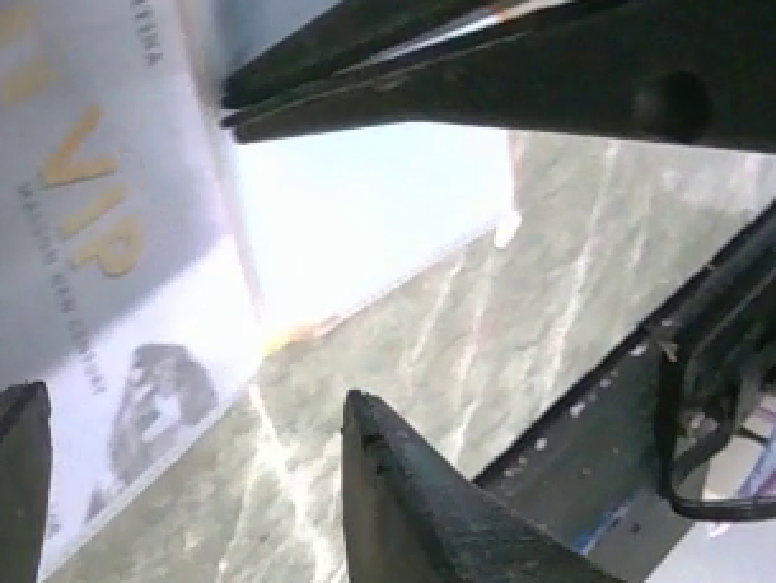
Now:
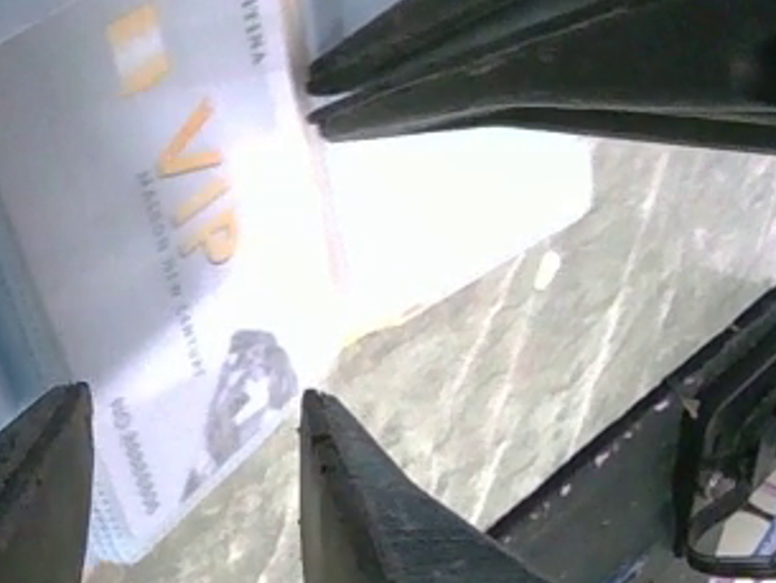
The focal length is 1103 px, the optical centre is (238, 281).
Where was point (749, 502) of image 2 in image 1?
[740, 431]
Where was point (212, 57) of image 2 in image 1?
[99, 59]
